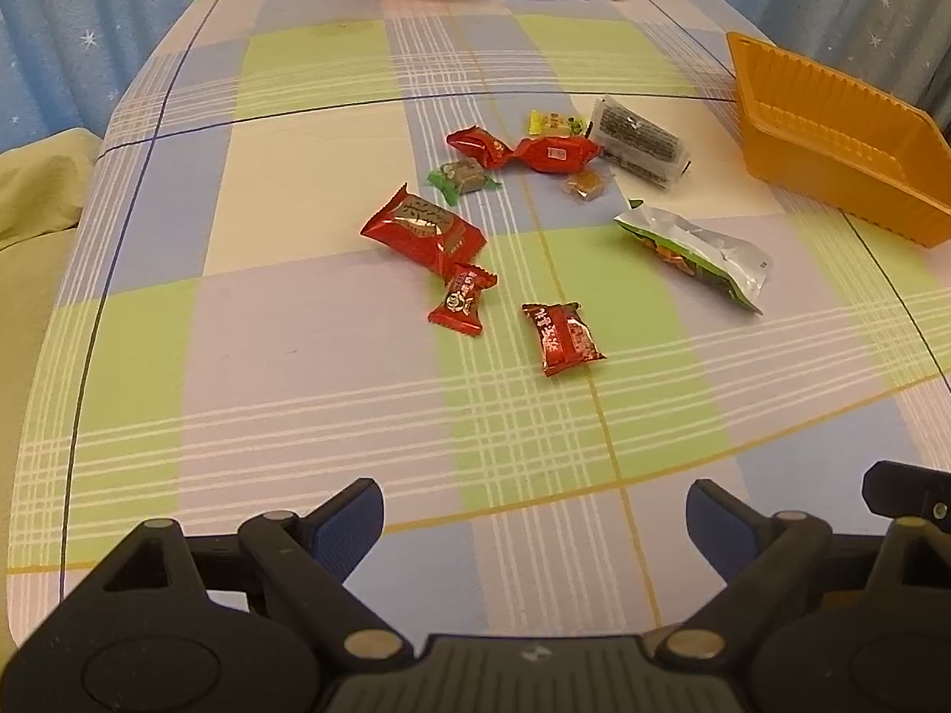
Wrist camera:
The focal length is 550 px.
Query: Can u tell how long the small red candy at pixel (428, 234) is
(in centimetres) A rough figure will do. Write numbers in words.
Result: six centimetres
Query: What is the true 3D distance from the checkered cloth at pixel (239, 357) to the red foil sweet at pixel (568, 343)? (in centimetres) A rough figure will do. Write numbers in words.
Result: eighteen centimetres
Query: Planning a pinch grasp: is the small red candy at pixel (428, 234) narrower than the 6.3 centimetres finger gap? True or false?
Result: true
Query: I'm trying to tell which is farther from the camera, the orange tray at pixel (871, 144) or the small red candy at pixel (428, 234).
Result: the orange tray
